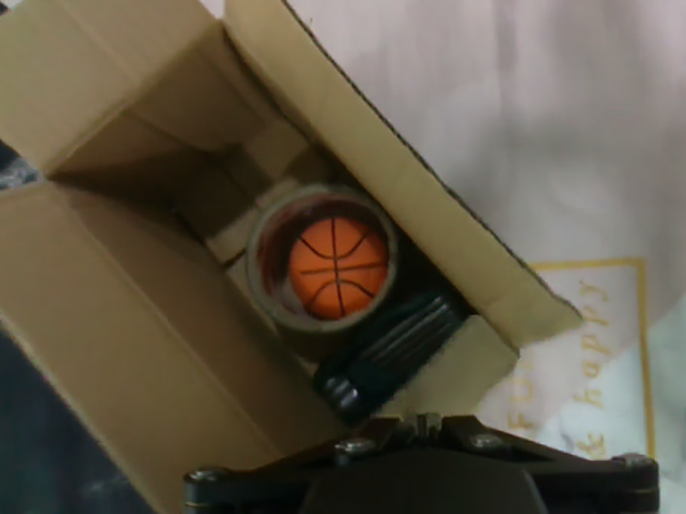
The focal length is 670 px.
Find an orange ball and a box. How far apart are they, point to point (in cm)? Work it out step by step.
Orange ball: at (337, 269), depth: about 37.3 cm
Box: at (177, 112), depth: about 33.7 cm
Gap in the image plane: about 11.0 cm
Depth gap = 37.3 - 33.7 = 3.6 cm
Total distance = sqrt(gap in the image plane^2 + depth gap^2) = sqrt(11.0^2 + 3.6^2) = 11.6 cm
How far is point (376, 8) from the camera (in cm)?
44.7
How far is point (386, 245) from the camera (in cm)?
38.1
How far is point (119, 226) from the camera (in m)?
0.32
